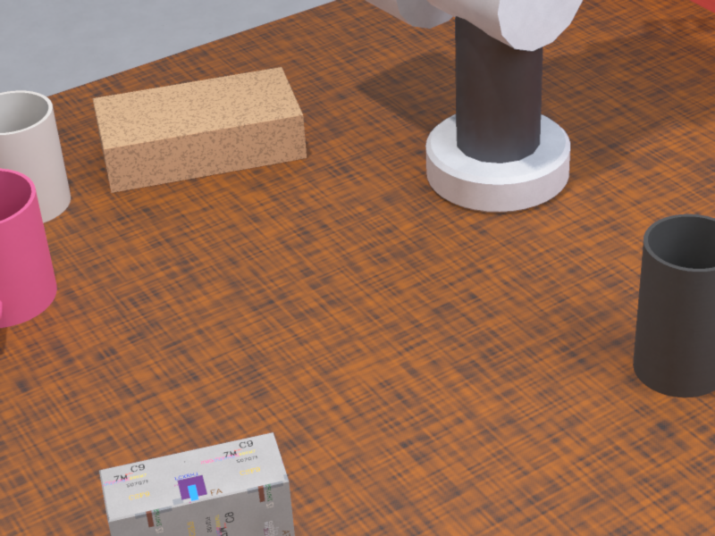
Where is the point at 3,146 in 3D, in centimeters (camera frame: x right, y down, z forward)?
(-28.9, -10.0, 118.6)

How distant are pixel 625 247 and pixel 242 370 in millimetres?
329

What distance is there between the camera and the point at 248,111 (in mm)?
1280

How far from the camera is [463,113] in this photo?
3.949 ft

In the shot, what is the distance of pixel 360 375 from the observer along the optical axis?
1.059 m

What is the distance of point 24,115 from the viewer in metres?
1.249

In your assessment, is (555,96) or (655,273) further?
(555,96)

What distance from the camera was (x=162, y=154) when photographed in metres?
1.259

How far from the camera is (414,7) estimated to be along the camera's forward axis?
4.021ft

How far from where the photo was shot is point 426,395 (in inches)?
40.90

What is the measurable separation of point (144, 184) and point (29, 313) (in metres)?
0.192

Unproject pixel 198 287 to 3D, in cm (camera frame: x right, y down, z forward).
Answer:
(-12.6, 1.5, 115.5)

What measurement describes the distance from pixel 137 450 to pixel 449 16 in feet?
1.586

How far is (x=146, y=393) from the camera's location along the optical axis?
41.55 inches

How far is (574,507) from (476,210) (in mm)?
344

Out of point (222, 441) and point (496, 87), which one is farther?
point (496, 87)

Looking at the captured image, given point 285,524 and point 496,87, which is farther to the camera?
point 496,87

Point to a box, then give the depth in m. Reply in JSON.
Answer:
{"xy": [199, 129], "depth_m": 1.260}
